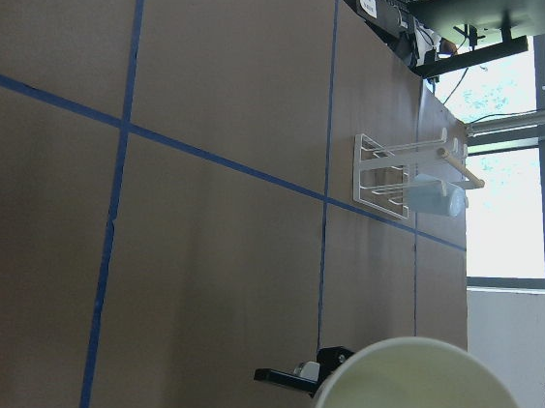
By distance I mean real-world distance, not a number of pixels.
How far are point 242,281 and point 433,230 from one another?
2.397 ft

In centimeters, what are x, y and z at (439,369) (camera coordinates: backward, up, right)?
(-24.0, -8.9, 9.0)

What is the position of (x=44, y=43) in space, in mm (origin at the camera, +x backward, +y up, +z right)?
(-419, 148, -211)

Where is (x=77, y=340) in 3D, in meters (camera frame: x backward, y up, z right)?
(-0.424, -0.129, -0.183)

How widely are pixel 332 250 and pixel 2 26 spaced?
1.856 ft

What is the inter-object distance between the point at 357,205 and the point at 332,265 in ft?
0.48

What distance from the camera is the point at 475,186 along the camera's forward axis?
921mm

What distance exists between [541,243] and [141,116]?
2.60 m

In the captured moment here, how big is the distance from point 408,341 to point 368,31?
85.3 cm

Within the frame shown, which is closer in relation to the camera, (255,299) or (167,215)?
(167,215)

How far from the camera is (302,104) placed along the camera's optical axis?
0.74 metres

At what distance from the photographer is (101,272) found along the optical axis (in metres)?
0.45

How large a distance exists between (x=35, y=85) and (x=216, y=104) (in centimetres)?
22.7

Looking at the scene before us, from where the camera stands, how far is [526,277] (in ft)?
8.18

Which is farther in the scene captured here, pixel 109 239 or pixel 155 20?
pixel 155 20

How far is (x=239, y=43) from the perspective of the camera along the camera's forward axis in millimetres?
631

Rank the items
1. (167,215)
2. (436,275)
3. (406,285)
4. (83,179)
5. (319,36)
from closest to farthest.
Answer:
(83,179) → (167,215) → (319,36) → (406,285) → (436,275)

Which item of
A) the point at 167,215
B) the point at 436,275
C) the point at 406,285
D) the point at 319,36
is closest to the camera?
the point at 167,215

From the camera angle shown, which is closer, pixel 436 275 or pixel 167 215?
pixel 167 215

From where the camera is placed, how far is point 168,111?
0.53m

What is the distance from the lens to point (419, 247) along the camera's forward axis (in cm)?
109.0

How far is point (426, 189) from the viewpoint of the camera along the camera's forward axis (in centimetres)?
82.9

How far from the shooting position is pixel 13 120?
0.39 meters
